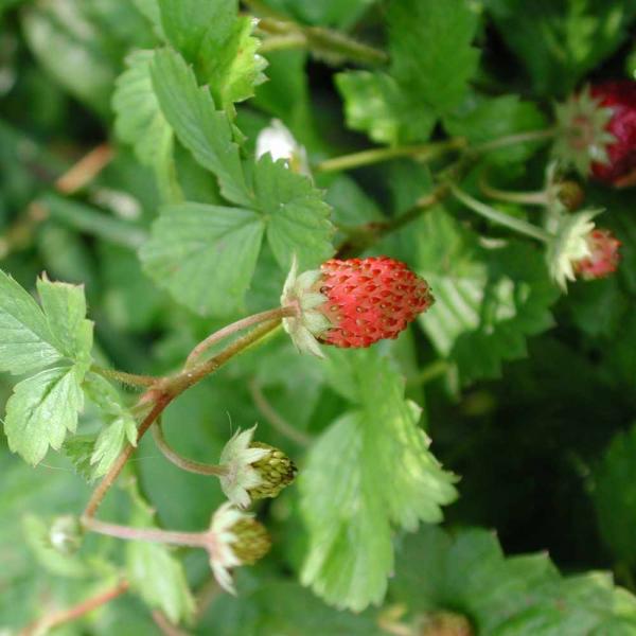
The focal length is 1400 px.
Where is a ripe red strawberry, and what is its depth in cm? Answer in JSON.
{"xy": [352, 302], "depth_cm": 16.0}
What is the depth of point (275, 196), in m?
0.179
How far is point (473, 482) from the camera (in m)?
0.227
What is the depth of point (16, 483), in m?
0.260
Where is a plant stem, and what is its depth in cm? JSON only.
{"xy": [168, 396], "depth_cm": 16.1}
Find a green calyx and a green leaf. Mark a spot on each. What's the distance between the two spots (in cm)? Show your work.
Green calyx: at (582, 131), depth ≈ 19.8 cm
Green leaf: at (367, 483), depth ≈ 19.4 cm
Gap in the image plane ≈ 5.8 cm
Depth gap = 19.8 − 19.4 = 0.4 cm
Total distance = √(gap in the image plane² + depth gap²) = √(5.8² + 0.4²) = 5.8 cm
